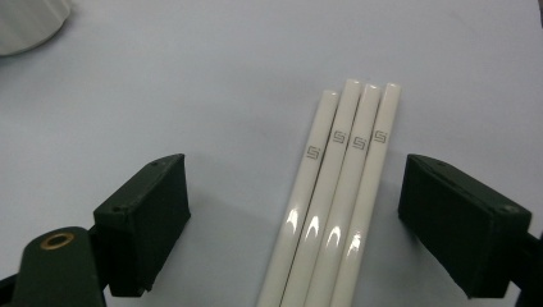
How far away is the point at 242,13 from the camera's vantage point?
0.504ft

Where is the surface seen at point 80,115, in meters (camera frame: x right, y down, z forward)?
(-0.084, -0.017, 0.122)

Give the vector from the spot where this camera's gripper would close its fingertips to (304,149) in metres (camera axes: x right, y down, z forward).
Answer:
(0.005, -0.008, 0.002)

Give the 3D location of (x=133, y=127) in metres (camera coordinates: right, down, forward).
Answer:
(-0.059, -0.011, 0.119)

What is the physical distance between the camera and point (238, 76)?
132mm

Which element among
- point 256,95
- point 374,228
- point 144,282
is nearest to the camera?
point 144,282

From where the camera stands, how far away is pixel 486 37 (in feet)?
0.476

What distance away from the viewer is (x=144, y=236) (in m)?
0.062

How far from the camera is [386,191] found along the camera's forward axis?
0.346 feet

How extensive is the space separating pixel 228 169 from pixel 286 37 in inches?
3.12

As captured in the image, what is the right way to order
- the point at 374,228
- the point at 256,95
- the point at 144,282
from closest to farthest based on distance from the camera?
the point at 144,282 → the point at 374,228 → the point at 256,95

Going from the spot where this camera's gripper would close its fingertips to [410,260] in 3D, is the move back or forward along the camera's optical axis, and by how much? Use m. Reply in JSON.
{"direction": "back", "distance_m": 0.019}

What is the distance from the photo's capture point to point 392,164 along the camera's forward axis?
0.111 m

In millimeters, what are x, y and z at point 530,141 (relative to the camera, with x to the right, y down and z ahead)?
(109, -5, 116)

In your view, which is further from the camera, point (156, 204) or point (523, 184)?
point (523, 184)

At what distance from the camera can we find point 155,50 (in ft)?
0.461

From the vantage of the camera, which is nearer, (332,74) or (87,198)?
(87,198)

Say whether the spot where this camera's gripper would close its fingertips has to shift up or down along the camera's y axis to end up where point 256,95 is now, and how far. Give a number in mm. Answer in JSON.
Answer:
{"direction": "up", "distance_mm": 33}

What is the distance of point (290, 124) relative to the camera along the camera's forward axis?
4.71 inches

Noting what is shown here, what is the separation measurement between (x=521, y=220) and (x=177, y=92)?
0.410ft

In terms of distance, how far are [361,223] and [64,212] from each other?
10.7 cm

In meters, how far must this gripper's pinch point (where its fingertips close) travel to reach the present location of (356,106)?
0.038

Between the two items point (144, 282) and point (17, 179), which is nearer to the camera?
point (144, 282)

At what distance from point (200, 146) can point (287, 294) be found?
6.5 cm

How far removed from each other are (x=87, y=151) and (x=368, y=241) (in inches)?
4.51

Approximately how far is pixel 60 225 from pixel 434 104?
0.159 m

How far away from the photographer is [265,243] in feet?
0.317
